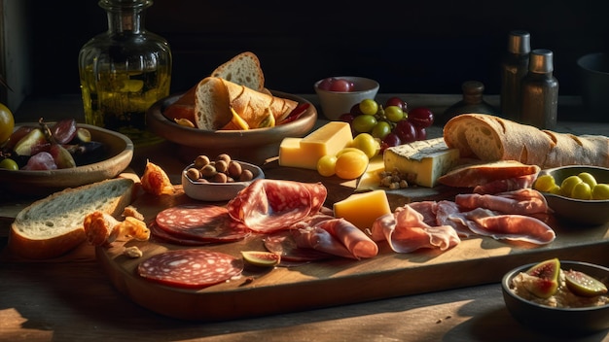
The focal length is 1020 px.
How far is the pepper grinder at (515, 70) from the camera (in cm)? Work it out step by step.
Opposite edges: (521, 30), (506, 118)
Real size ≈ 30.6 cm
Size in pixels = sqrt((521 - 506)^2 + (118 - 30)^2) = 89 px
Depth = focal length * real size / size in pixels = 1020 * 30.6 / 89 = 350.7 cm
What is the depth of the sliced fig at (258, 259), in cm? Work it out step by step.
Opposite edges: (242, 257), (280, 259)
Real size ≈ 8.6 cm
Size in pixels = sqrt((280 - 242)^2 + (259 - 257)^2) = 38 px
Depth = focal length * real size / size in pixels = 1020 * 8.6 / 38 = 230.8 cm
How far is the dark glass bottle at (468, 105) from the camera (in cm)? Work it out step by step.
Opposite edges: (440, 119), (495, 109)
Real size ≈ 19.8 cm
Size in pixels = sqrt((495 - 440)^2 + (119 - 109)^2) = 56 px
Depth = focal length * real size / size in pixels = 1020 * 19.8 / 56 = 360.6 cm
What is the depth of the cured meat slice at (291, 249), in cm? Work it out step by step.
Opposite edges: (262, 240), (332, 257)
Real size ≈ 16.7 cm
Size in pixels = sqrt((332 - 262)^2 + (257 - 240)^2) = 72 px
Depth = focal length * real size / size in pixels = 1020 * 16.7 / 72 = 236.6 cm
